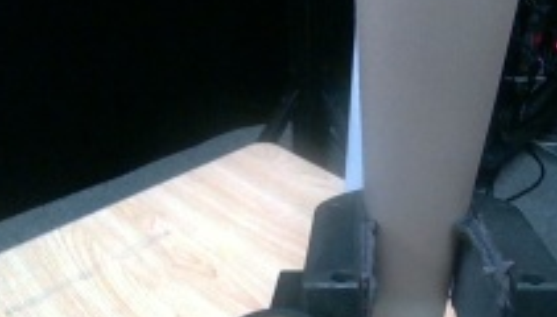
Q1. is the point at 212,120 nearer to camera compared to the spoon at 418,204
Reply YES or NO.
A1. NO

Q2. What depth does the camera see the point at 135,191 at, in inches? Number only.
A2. 63.9

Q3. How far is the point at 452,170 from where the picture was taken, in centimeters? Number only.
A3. 8.2

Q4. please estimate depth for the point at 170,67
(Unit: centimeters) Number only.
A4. 160.7

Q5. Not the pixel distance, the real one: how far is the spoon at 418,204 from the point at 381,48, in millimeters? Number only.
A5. 24

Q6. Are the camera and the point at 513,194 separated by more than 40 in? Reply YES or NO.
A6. YES

